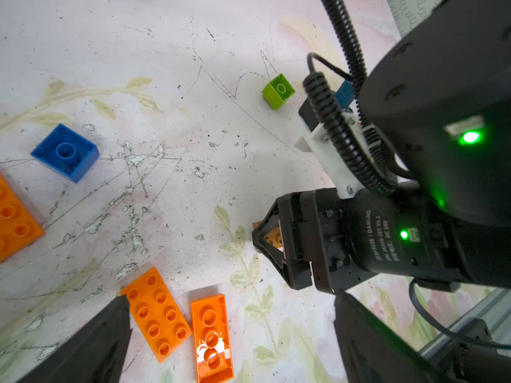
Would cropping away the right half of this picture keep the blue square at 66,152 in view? Yes
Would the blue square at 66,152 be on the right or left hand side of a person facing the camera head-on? Right
